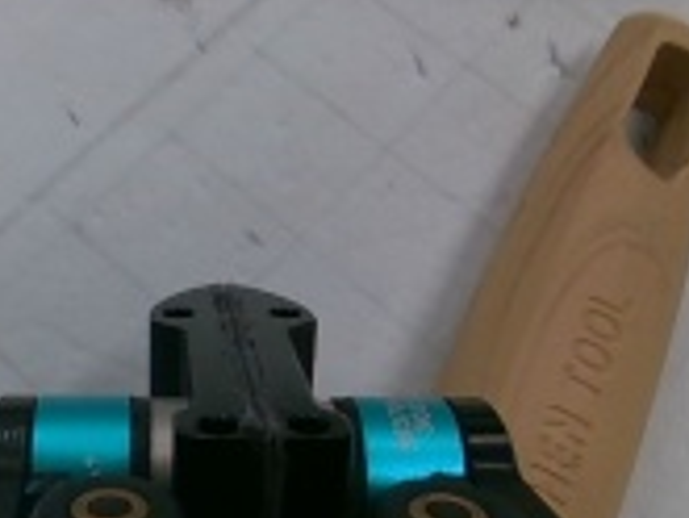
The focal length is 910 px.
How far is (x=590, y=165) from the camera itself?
0.431ft

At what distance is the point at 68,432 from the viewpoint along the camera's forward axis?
0.077m

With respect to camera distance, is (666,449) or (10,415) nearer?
(10,415)

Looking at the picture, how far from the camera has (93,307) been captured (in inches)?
4.61

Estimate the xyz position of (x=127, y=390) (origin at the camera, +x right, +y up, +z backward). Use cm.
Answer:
(-2.8, -1.7, -11.2)

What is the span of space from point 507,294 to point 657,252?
2.1 centimetres

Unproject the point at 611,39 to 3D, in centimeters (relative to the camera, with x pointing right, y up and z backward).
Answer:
(3.8, 3.2, -14.8)

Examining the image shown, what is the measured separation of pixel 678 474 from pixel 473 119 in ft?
0.183

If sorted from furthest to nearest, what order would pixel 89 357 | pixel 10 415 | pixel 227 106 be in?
1. pixel 227 106
2. pixel 89 357
3. pixel 10 415

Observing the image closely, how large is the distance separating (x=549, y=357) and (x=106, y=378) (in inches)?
2.09

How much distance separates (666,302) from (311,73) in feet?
0.190

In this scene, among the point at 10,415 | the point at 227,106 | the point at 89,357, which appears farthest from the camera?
the point at 227,106

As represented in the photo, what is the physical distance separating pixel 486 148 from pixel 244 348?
0.215 ft

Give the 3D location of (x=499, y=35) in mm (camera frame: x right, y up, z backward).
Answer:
(22, 34, -150)

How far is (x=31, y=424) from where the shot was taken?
77 mm

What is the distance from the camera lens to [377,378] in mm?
120

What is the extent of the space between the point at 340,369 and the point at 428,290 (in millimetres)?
17

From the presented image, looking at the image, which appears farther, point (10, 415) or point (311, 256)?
point (311, 256)

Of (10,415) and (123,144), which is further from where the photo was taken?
(123,144)

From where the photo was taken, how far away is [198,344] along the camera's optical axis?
86 millimetres

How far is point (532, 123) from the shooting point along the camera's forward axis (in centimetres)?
14.3

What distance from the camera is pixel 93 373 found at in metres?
0.113

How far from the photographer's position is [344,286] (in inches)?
4.95
